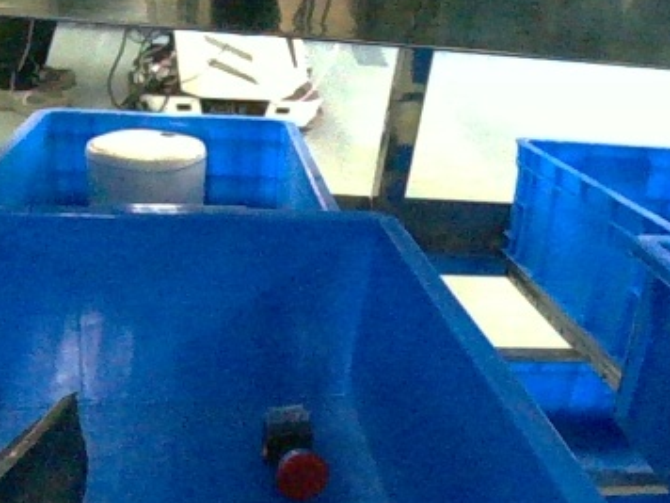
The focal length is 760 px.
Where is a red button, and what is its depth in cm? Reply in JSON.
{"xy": [292, 456], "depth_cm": 53.4}
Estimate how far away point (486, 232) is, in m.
1.105
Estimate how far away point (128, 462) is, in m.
0.571
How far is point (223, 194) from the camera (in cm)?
101.6
